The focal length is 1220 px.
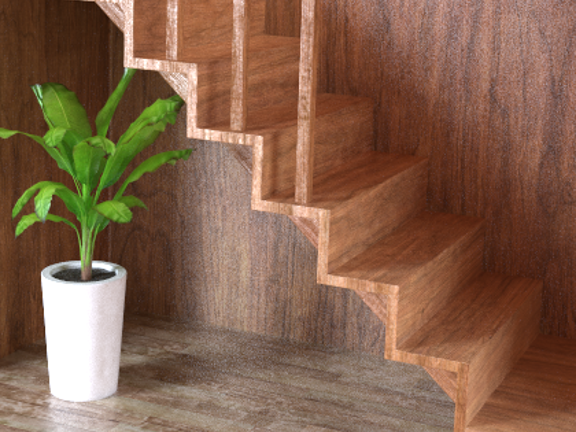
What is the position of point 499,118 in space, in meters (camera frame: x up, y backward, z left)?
(0.31, -3.82, -0.67)

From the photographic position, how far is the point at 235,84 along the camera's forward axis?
329 centimetres

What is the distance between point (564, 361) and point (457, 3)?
1157 millimetres

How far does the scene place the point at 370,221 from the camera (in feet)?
11.5

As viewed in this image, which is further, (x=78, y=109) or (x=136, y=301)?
(x=136, y=301)

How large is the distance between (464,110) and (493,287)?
0.57 metres

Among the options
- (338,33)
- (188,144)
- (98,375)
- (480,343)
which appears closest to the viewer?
(480,343)

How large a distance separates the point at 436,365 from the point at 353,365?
92cm

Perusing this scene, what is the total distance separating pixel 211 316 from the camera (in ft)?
14.5

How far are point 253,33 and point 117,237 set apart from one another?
100 cm

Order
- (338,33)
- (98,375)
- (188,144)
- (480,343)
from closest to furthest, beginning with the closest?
(480,343), (98,375), (338,33), (188,144)

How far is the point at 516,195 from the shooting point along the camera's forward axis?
385 cm

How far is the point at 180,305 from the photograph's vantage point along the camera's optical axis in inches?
176

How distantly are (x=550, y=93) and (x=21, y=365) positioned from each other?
1902mm

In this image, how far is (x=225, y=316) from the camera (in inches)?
173

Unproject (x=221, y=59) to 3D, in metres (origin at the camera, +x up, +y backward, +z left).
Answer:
(0.44, -3.41, 0.19)

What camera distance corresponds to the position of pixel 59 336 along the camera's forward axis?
3668 millimetres

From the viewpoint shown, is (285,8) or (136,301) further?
(136,301)

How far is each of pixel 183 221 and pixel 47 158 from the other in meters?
0.56

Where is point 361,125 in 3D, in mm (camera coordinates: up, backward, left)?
(293, -3916, -237)

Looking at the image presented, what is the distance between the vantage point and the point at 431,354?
3198 mm

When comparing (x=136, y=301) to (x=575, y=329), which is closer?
(x=575, y=329)

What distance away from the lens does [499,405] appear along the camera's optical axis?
333 centimetres
